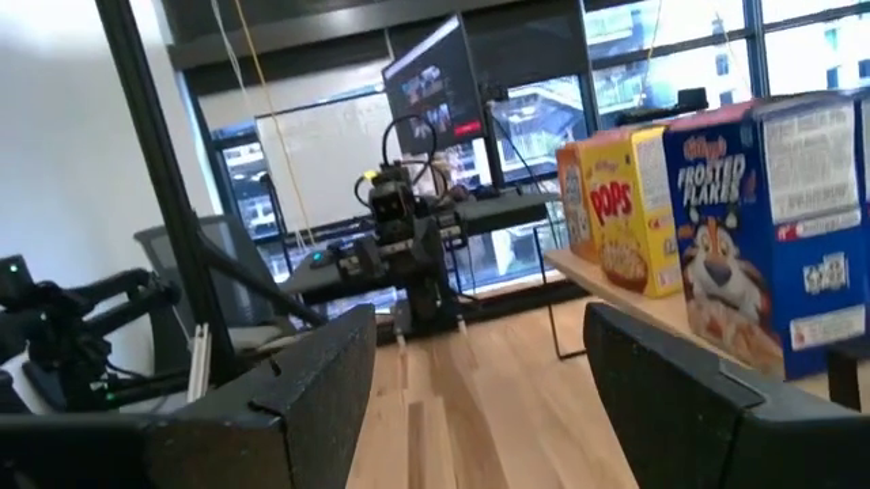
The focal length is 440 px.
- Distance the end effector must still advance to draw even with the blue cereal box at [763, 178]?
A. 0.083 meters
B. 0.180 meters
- A
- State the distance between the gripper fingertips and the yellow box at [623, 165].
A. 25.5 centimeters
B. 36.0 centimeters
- A
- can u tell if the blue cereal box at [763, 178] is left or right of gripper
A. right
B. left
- A
